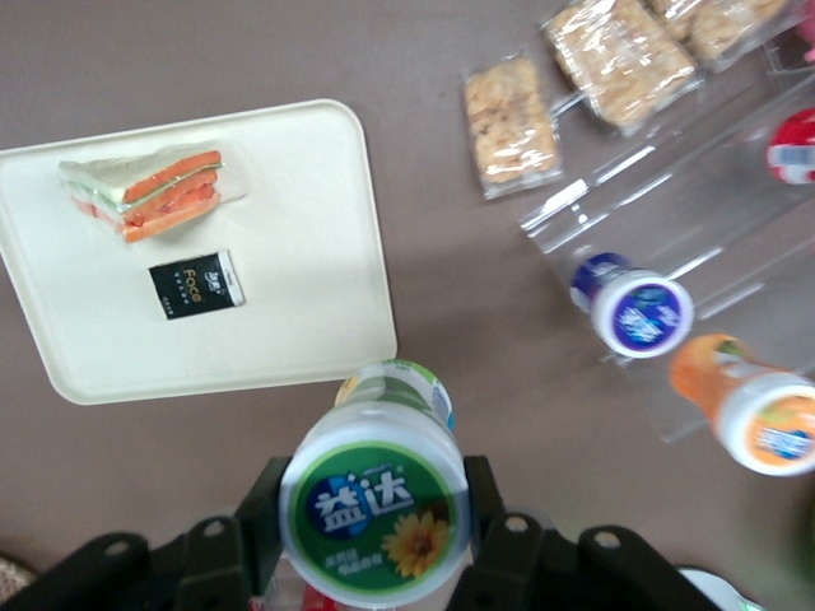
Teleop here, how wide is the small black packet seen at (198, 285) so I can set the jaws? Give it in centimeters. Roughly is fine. 5 centimeters
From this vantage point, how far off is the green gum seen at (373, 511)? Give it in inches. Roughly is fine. 5 inches
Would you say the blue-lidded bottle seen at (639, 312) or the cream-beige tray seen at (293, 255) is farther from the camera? the cream-beige tray
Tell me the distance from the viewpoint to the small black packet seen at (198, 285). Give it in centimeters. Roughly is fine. 46 centimeters
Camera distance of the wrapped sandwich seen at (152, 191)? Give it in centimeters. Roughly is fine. 39 centimeters
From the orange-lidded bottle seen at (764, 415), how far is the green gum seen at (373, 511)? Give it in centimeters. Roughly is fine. 23 centimeters
